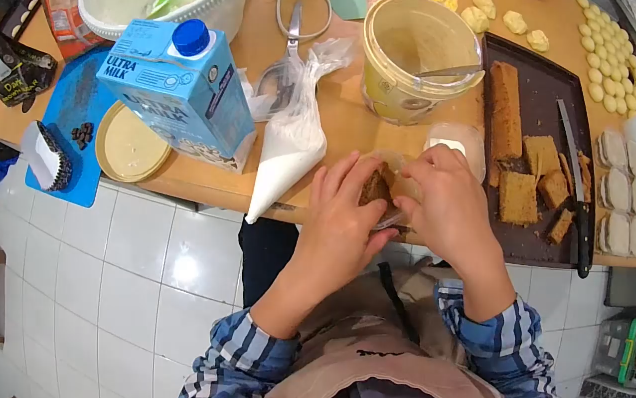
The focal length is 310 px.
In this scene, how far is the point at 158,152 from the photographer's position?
1.167 feet

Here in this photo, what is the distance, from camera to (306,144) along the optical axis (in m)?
0.325

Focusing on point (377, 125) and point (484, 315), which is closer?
point (484, 315)

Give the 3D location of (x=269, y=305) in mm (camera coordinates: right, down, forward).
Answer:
(-51, 110, 301)

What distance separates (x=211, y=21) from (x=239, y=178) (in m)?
0.186

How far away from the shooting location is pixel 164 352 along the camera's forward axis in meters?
0.970

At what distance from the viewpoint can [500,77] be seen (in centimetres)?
35.8

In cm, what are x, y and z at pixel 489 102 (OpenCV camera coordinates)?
(24.6, -13.7, 37.7)

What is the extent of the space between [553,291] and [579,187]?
3.359 feet

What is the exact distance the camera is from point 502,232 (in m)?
0.360

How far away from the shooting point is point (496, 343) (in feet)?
0.795

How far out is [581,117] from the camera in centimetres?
39.0

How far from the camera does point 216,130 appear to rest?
0.234 meters

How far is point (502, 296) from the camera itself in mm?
239

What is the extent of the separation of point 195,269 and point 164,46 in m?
0.980

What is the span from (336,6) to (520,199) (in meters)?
0.395

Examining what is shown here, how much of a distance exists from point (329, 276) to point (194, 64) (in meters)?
0.211

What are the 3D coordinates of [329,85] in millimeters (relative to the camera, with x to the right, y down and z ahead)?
(14, -151, 387)

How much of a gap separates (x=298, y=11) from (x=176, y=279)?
0.969 m
